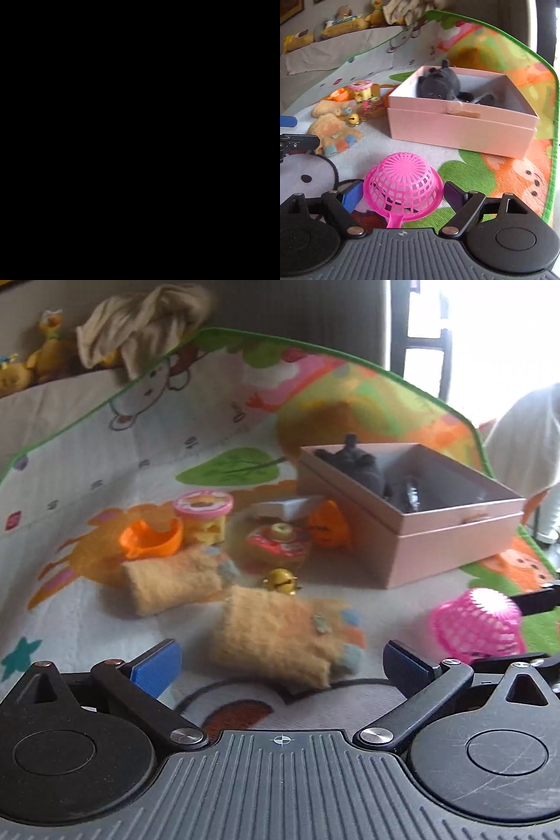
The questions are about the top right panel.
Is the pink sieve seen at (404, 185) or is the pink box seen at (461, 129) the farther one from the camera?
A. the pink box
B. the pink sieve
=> A. the pink box
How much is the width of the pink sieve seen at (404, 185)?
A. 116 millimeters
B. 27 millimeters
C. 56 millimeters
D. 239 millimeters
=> C. 56 millimeters
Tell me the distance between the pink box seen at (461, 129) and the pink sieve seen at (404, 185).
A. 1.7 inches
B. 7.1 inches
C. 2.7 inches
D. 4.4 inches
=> D. 4.4 inches
